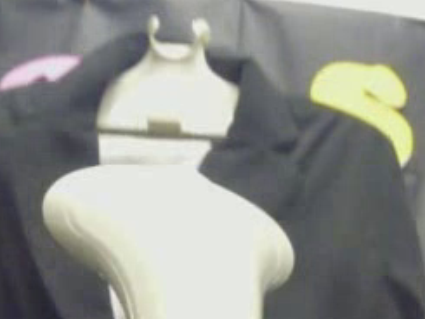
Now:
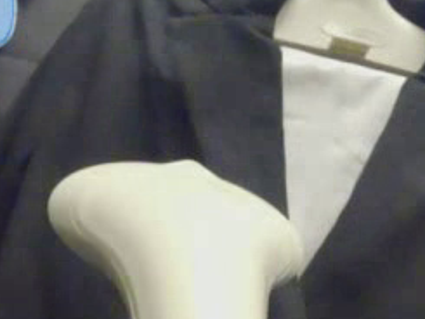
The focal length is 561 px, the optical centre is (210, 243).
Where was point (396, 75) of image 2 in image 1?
[204, 143]
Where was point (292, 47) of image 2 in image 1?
[112, 135]
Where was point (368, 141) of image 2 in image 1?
hidden
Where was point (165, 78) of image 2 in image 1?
[4, 182]
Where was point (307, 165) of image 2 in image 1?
hidden
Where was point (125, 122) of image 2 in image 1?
out of view
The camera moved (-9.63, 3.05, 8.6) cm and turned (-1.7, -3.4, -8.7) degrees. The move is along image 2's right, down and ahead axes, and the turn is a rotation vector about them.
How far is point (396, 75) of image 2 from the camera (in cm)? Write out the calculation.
Match in image 1: (204, 143)
Lens distortion: too large to triangulate
Depth by eye ~ 36.4 cm
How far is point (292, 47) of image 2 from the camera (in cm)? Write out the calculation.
Match in image 1: (112, 135)
Lens distortion: too large to triangulate
Depth by eye ~ 37.3 cm
